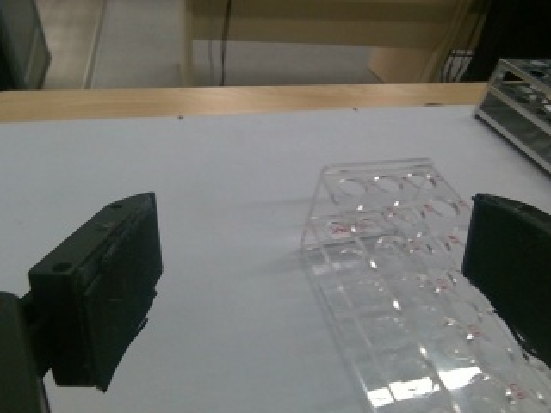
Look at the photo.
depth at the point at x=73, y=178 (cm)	28.6
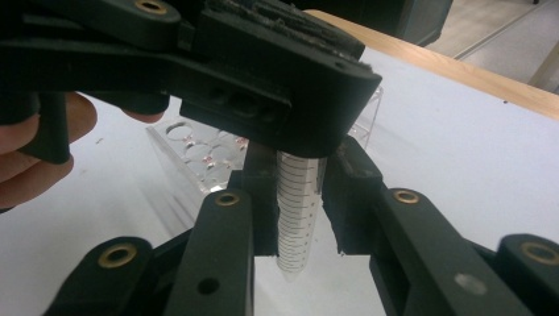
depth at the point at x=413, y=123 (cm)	29.8
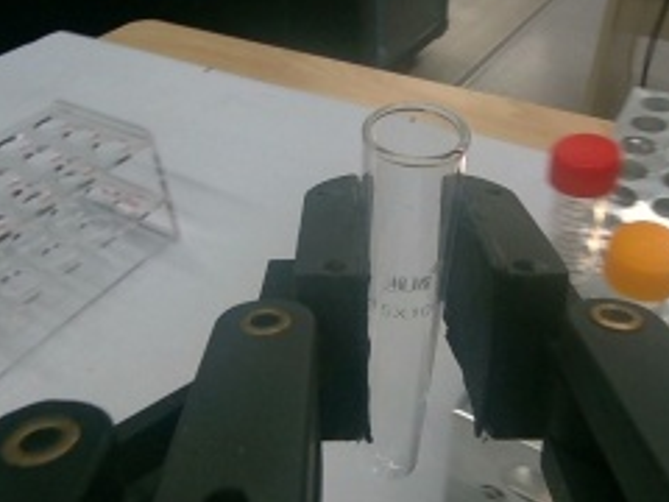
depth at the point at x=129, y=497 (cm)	6.4
